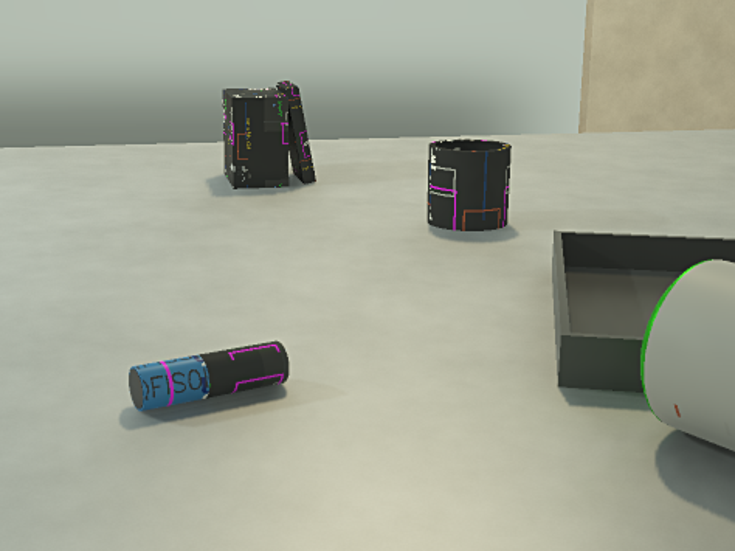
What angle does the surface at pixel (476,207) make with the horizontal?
90 deg
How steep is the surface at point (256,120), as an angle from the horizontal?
90 deg
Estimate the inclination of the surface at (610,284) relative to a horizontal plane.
0 deg
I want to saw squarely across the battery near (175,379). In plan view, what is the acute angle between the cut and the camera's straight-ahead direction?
32 deg
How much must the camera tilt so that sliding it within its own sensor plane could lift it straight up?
15 deg
